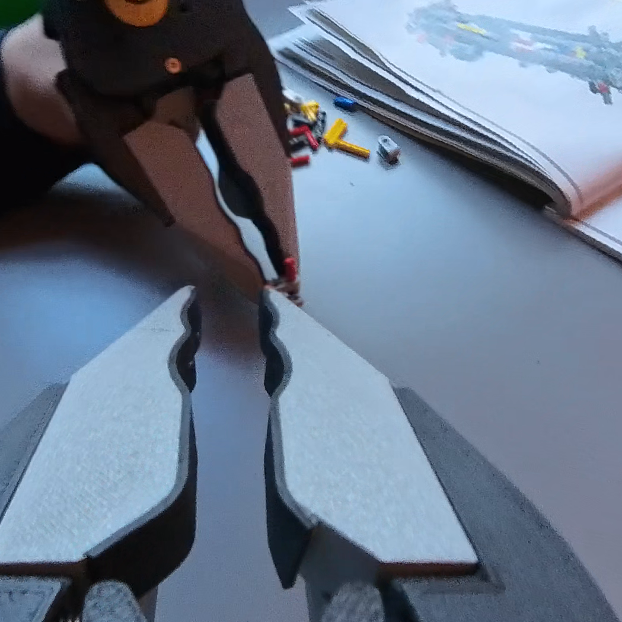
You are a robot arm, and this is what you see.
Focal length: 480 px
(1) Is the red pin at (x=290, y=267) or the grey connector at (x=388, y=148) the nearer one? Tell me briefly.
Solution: The red pin is the nearer one.
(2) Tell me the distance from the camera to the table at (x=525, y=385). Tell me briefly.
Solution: Depth: 8.9 inches.
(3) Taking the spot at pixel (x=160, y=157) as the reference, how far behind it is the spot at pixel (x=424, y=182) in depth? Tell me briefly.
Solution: Approximately 4.1 inches.
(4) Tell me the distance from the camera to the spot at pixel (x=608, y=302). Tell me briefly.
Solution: Looks like 9.9 inches.
